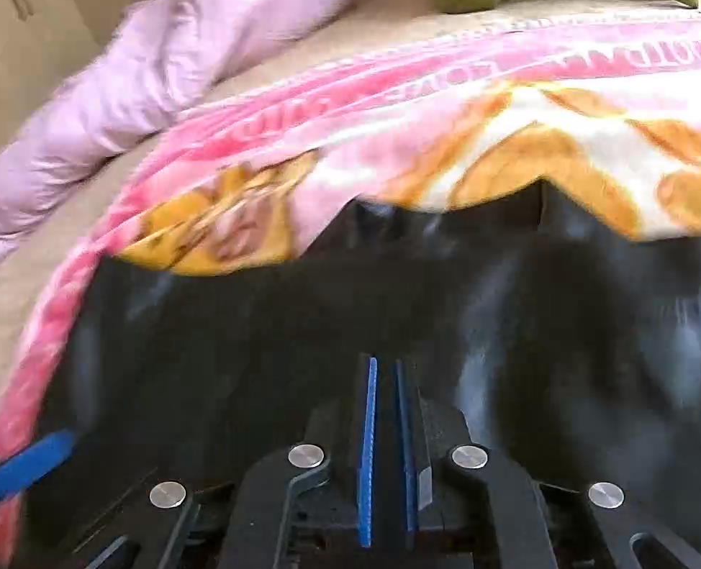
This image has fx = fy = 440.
**Question:** Which is farther from the spot the photo was taken from, point (507, 17) or point (345, 301)? Format: JSON
**Answer:** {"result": "point (507, 17)"}

**Question:** how far point (573, 531) from point (345, 301)
(in centimeters) Format: JSON
**Answer:** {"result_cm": 14.2}

**Question:** Which has more distance from the camera: point (634, 170) or point (543, 373)? Format: JSON
**Answer:** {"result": "point (634, 170)"}

**Question:** How far does point (303, 485) sit from point (543, 373)? (in centimeters) Format: JSON
**Answer:** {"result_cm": 10.0}

**Question:** How far is point (303, 485) from where the picture was taken? (in centimeters) Format: JSON
**Answer:** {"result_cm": 7.6}

